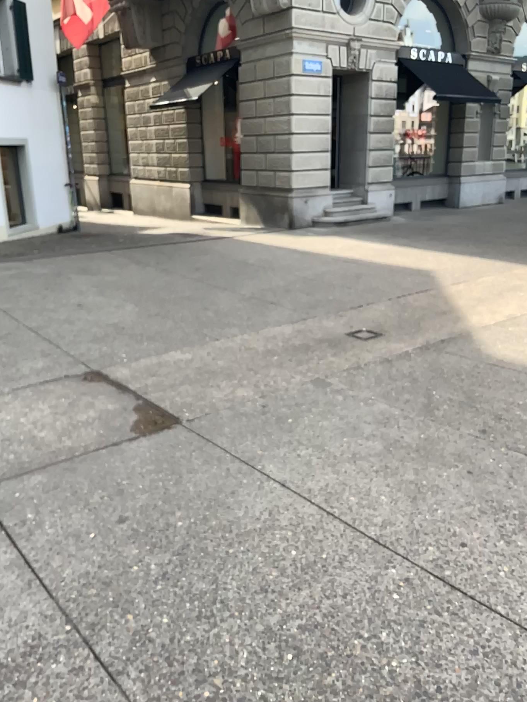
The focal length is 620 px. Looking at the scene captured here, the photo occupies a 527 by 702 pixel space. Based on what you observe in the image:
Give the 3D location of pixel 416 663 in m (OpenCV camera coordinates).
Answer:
(0.46, 0.95, 1.90)

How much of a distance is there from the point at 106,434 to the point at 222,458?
0.73m

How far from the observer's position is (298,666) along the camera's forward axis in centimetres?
192

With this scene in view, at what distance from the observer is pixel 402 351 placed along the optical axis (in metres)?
4.72

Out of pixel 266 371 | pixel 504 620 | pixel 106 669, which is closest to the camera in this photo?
pixel 106 669

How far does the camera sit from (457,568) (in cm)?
231

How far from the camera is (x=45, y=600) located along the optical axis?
7.27 ft

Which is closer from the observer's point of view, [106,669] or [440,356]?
[106,669]

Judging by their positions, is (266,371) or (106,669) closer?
(106,669)

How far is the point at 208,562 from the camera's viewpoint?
2.38 meters

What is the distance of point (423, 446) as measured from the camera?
3.25 m

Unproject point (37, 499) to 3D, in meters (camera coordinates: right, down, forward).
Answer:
(-1.02, 0.67, 2.84)

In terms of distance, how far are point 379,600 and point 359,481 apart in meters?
0.81

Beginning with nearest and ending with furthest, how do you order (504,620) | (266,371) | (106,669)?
1. (106,669)
2. (504,620)
3. (266,371)

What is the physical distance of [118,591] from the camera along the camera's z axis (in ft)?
7.36

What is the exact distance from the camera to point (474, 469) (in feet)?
9.82

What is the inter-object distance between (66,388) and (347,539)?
2.34 meters

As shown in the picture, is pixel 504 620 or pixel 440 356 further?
pixel 440 356

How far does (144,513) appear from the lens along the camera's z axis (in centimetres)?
271

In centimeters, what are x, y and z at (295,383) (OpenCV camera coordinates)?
(21, 21, 416)

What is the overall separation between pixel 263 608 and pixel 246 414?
1640mm

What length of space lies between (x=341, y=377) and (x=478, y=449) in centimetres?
124

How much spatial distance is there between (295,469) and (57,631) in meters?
1.33
